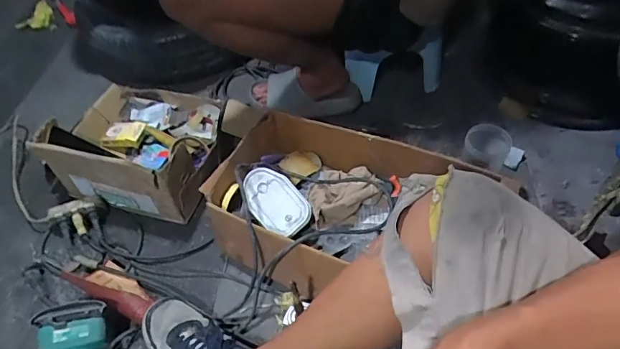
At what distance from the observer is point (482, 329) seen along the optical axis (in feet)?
1.068

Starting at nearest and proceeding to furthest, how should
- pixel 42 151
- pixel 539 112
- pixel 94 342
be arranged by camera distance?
pixel 94 342, pixel 42 151, pixel 539 112

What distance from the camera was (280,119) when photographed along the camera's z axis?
868 mm

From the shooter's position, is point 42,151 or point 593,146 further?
point 593,146

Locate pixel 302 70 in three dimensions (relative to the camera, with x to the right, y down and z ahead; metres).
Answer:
(-0.016, -0.225, 0.946)

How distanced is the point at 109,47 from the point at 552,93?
1.076m

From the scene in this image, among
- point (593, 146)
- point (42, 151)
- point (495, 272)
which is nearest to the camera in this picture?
point (495, 272)

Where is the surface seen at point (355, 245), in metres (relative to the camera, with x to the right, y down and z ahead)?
(0.082, 0.127, 0.787)

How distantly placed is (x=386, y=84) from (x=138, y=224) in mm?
623

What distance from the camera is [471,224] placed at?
15.51 inches

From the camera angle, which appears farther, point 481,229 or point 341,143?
point 341,143

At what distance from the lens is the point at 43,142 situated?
816 millimetres

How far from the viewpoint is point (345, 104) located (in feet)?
3.372

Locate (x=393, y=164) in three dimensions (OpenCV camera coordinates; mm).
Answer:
(159, -18, 833)

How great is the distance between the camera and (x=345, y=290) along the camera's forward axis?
0.486m

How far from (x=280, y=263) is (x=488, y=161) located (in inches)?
17.02

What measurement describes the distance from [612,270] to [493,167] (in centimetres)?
52.7

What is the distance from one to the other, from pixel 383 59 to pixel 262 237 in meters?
0.478

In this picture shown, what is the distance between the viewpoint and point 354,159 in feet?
2.844

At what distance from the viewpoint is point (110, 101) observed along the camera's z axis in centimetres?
103.8

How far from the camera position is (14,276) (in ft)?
2.720

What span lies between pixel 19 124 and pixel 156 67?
356 millimetres

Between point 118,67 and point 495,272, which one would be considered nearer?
point 495,272
